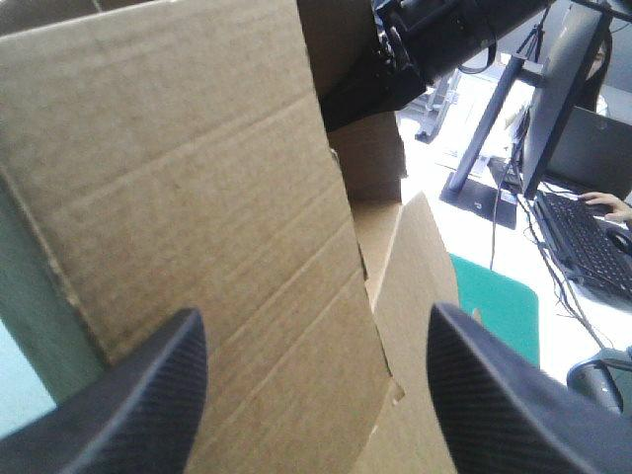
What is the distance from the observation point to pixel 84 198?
0.099 metres

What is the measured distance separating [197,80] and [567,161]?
145.2cm

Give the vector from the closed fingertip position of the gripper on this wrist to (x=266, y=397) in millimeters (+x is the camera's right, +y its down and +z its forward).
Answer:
(-15, 22, 22)

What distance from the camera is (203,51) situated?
12.1cm

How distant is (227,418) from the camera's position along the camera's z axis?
130 millimetres

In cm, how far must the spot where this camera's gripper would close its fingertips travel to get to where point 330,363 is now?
5.1

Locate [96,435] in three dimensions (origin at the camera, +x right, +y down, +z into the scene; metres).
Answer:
(-0.030, 0.031, 0.068)

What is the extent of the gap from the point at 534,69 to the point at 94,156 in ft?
3.875

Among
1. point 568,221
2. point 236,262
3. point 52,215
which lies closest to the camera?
point 52,215

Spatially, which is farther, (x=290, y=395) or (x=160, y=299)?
(x=290, y=395)

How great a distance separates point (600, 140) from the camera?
51.19 inches

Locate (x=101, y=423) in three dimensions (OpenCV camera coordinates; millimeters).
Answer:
(-30, 30, 71)

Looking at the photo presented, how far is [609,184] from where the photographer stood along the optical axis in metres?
1.339

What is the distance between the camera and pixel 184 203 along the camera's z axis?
11.8 cm

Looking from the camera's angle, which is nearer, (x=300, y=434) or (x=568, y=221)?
(x=300, y=434)

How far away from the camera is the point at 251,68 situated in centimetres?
13.4

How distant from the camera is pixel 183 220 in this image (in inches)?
4.62

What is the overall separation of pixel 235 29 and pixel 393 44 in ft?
0.649

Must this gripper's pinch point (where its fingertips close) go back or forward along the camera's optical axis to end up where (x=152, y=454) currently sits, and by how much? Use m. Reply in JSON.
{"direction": "back", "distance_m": 0.035}

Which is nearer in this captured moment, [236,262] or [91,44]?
[91,44]

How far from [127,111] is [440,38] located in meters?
0.247

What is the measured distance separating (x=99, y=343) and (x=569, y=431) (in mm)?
86

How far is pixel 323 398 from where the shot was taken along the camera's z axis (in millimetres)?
163

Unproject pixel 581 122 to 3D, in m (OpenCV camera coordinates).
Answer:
(0.709, -0.238, 1.301)

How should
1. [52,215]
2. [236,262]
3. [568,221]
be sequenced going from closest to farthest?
[52,215]
[236,262]
[568,221]

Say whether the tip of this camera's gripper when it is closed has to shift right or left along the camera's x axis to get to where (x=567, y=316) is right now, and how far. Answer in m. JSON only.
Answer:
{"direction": "right", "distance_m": 0.431}
